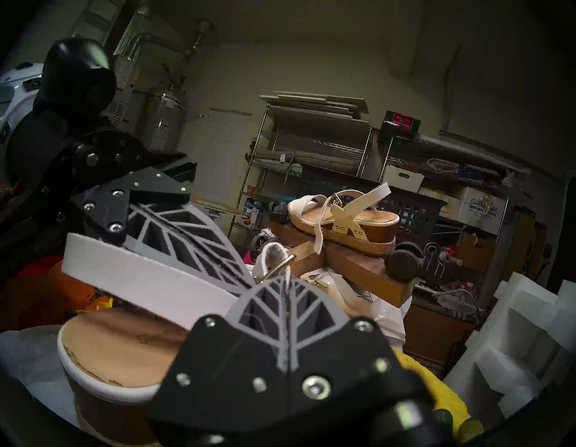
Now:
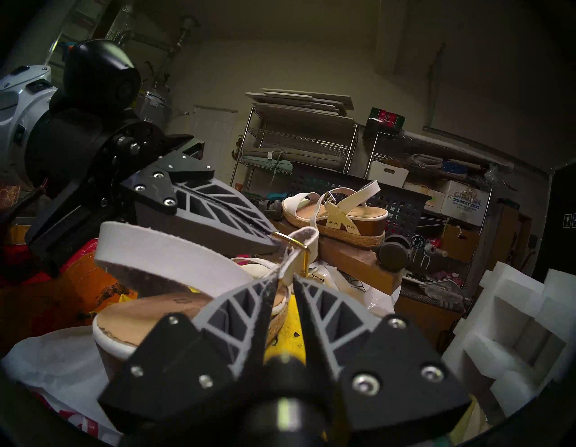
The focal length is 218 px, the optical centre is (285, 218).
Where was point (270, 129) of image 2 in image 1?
[283, 132]
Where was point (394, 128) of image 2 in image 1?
[410, 132]
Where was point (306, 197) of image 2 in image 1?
[313, 200]
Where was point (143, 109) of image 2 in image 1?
[159, 111]
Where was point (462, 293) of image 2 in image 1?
[476, 304]
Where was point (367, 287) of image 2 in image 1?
[375, 297]
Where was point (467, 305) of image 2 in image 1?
[481, 316]
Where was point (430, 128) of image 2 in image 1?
[447, 132]
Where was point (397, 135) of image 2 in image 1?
[413, 139]
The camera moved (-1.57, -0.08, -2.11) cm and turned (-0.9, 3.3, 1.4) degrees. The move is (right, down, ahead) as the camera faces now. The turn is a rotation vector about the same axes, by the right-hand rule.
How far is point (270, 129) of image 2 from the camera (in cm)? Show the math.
Match in image 1: (283, 132)
Lens distortion: small
Corrected for the turn = (283, 132) rotated by (0.9, -3.3, -1.4) degrees = (268, 128)
Parallax in x = 268 - 270 = -2 px, too small to triangulate
Depth by eye: about 279.9 cm
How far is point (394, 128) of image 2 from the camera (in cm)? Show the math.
Match in image 1: (410, 132)
Lens distortion: too large to triangulate
Depth by eye: about 187.6 cm
